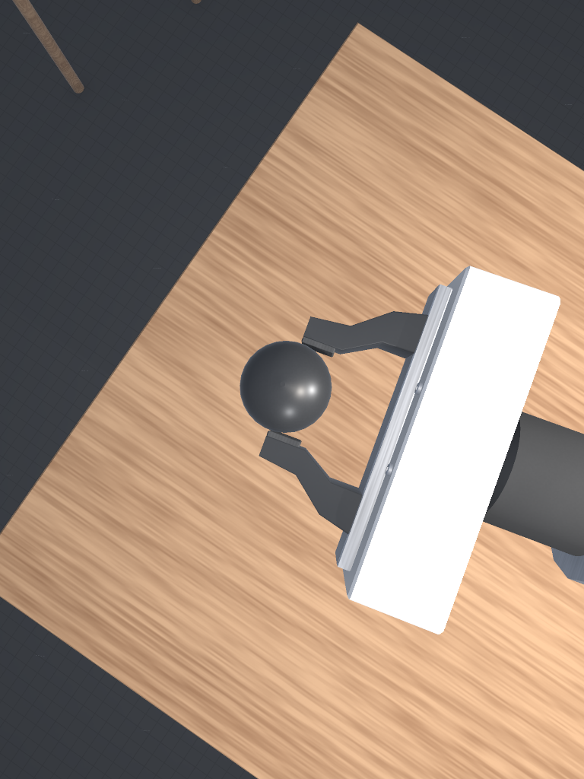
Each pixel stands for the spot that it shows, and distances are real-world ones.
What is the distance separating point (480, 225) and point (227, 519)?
1.303 feet

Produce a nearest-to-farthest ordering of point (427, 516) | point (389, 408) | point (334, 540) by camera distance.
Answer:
point (427, 516), point (389, 408), point (334, 540)

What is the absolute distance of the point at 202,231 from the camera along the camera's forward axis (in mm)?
1256

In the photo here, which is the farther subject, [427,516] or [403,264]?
[403,264]

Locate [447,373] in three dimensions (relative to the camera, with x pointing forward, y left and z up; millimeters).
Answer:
(191, -59, 6)

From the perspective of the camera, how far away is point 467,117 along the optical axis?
0.522 m

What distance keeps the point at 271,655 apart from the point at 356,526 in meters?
0.363

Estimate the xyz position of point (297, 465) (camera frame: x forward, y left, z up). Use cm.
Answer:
(20.8, -0.2, -3.2)

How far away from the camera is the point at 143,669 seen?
19.55 inches

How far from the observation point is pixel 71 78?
1219mm

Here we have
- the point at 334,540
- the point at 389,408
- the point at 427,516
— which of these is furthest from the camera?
the point at 334,540

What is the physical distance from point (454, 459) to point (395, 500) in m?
0.027

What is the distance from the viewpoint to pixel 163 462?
0.506 metres

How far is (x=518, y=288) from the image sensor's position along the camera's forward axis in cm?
19.1

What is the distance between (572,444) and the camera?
19.3cm

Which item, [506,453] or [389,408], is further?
[389,408]

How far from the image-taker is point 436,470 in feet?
0.621

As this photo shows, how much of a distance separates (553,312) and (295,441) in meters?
0.112

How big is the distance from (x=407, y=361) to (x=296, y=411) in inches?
2.14

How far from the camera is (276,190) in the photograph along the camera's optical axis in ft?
1.702

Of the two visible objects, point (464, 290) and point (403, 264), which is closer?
point (464, 290)

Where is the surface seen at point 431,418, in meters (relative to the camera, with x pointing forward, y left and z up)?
(0.190, -0.053, -0.011)

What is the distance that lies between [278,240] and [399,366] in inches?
7.05
